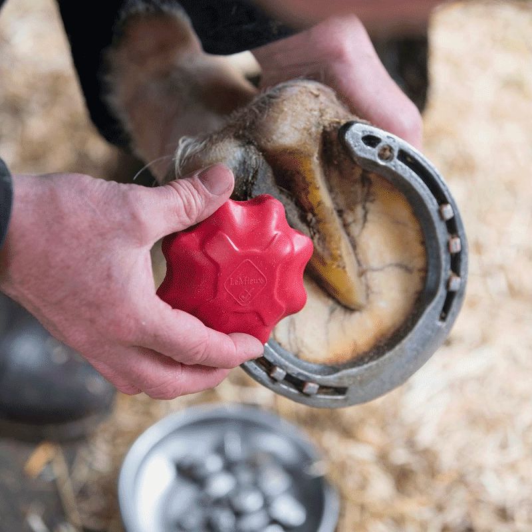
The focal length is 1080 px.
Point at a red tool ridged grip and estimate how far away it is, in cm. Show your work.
Location: (238, 267)
Edges: (158, 290), (311, 249)
Span in pixels = √((311 − 158)² + (290 − 249)²) = 158 px
Actual span ≈ 6.5 cm
Distance = focal length × actual span ÷ span in pixels = 1080 × 6.5 ÷ 158 = 44.4 cm
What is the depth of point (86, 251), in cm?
41.2
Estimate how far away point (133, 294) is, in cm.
41.8
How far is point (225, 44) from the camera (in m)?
0.505
